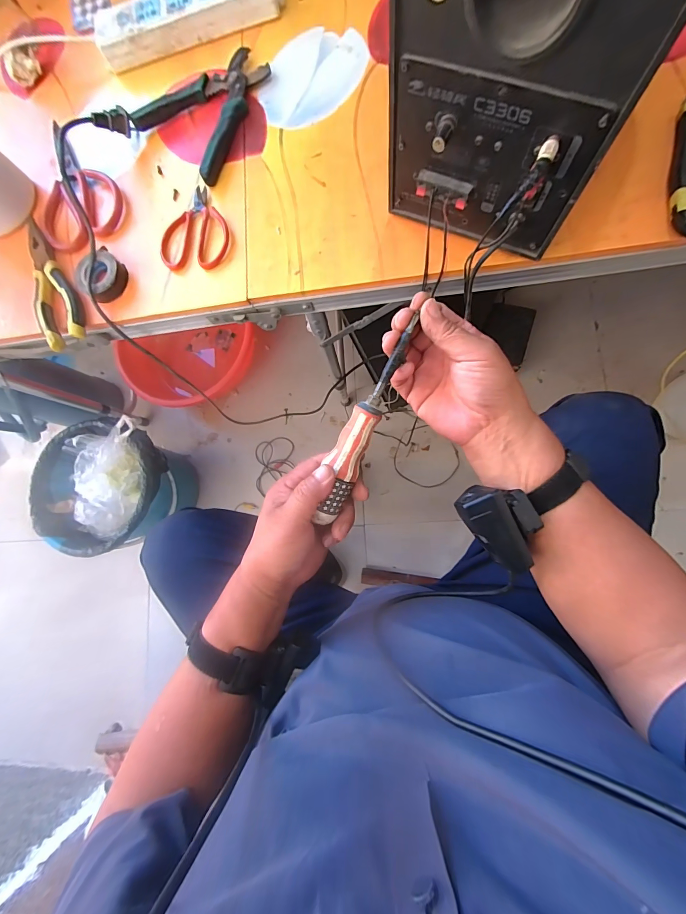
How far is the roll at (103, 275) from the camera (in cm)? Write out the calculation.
Edges: (82, 259), (122, 295)
Actual span across the line of sight: about 6.4 cm
Apparent span = sqrt((122 - 82)^2 + (295 - 259)^2) = 54 px
Focal length: about 340 px
Distance = focal length * actual span / apparent span = 340 * 6.4 / 54 = 40.3 cm
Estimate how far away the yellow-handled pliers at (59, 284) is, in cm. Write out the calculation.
Edges: (31, 217), (71, 336)
Actual span across the line of sight: about 15.2 cm
Apparent span = sqrt((71 - 31)^2 + (336 - 217)^2) = 126 px
Distance = focal length * actual span / apparent span = 340 * 15.2 / 126 = 41.0 cm
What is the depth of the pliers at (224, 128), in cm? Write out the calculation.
Edges: (132, 123), (269, 65)
Actual span across the line of sight: about 17.8 cm
Apparent span = sqrt((269 - 132)^2 + (123 - 65)^2) = 149 px
Distance = focal length * actual span / apparent span = 340 * 17.8 / 149 = 40.6 cm
